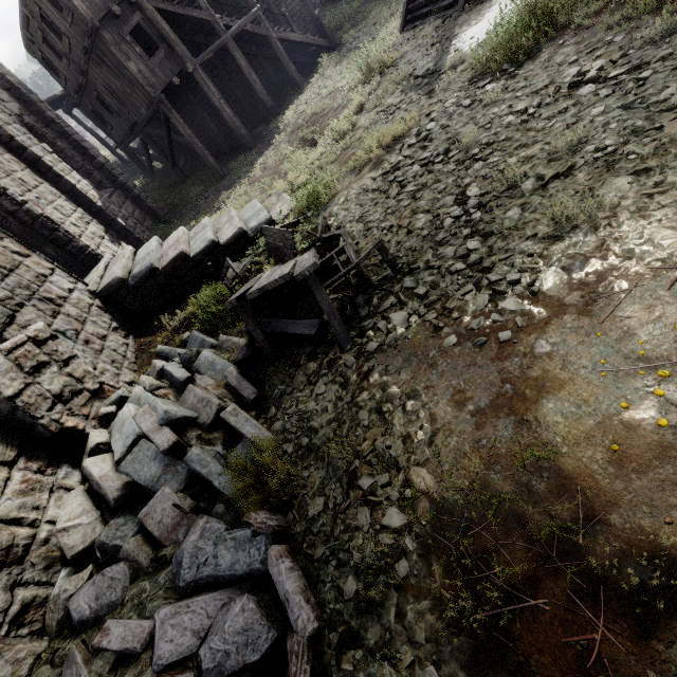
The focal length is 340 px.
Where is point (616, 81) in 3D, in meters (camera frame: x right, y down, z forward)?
(3.67, -3.39, 4.47)

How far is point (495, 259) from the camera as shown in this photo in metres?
3.95

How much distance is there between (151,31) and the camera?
47.0 ft

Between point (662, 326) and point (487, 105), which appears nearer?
point (662, 326)

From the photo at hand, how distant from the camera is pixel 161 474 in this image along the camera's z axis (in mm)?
4195

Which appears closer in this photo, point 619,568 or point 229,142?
point 619,568

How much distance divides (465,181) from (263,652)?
5.93 metres

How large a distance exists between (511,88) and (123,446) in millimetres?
8458

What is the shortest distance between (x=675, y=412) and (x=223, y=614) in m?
3.71

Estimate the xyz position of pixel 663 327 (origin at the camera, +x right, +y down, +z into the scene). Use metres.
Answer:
(2.51, -0.09, 2.62)

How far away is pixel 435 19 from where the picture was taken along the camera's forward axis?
450 inches

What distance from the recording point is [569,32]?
5.96 metres

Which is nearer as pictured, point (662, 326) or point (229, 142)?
point (662, 326)

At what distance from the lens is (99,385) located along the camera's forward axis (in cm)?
561

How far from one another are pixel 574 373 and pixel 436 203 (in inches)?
137

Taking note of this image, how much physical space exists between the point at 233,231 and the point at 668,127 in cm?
796

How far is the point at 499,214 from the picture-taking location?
14.3 feet

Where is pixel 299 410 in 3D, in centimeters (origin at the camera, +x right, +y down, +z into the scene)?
(-50, 93, 435)

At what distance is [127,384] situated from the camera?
6871 millimetres

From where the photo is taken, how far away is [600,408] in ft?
8.36

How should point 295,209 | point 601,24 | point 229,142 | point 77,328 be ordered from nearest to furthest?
point 601,24, point 77,328, point 295,209, point 229,142

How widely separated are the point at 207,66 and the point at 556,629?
23703 millimetres

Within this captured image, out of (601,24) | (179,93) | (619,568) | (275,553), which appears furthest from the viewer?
(179,93)
